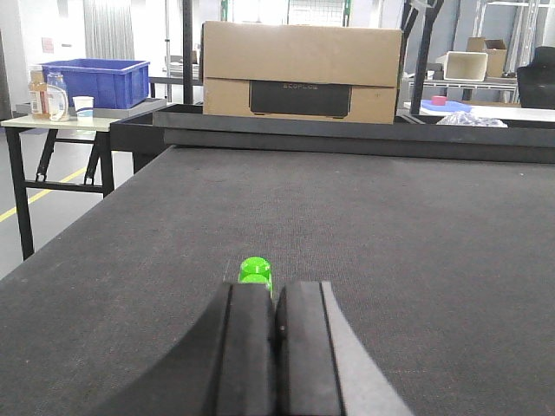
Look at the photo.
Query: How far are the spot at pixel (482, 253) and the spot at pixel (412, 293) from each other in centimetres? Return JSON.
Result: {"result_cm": 16}
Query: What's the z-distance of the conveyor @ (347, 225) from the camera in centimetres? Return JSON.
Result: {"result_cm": 60}
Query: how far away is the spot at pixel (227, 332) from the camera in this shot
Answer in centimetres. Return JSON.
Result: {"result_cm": 9}
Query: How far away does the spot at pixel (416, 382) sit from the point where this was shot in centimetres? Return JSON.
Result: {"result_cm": 32}
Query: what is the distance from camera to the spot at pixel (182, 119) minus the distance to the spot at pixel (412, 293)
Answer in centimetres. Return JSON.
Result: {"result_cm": 61}
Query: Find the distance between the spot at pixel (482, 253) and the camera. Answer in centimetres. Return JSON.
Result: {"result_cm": 54}
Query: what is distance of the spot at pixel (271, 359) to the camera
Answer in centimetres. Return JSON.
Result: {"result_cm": 8}
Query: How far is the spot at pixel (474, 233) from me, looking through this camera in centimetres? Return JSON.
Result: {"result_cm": 59}
